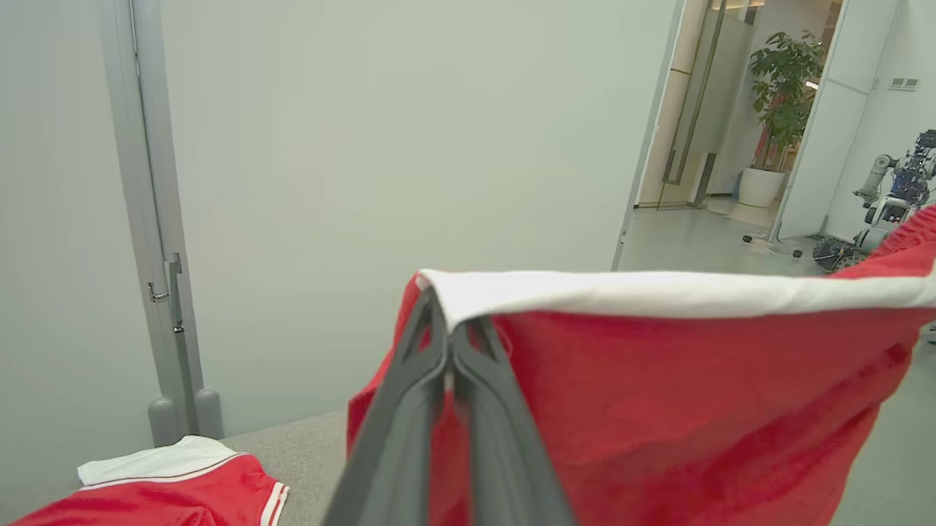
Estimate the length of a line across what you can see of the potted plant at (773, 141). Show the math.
Real size ≈ 158.1 cm
Opposite edges: (763, 205), (791, 38)
Size in pixels = √((791 − 763)² + (205 − 38)²) = 169 px
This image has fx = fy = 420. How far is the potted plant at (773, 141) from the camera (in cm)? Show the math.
Depth = focal length × real size / size in pixels = 420 × 158.1 / 169 = 392.9 cm
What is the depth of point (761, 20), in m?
3.65
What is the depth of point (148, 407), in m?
0.68
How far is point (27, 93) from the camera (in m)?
0.47
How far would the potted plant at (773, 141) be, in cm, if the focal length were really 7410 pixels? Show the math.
Depth = focal length × real size / size in pixels = 7410 × 158.1 / 169 = 6932.1 cm
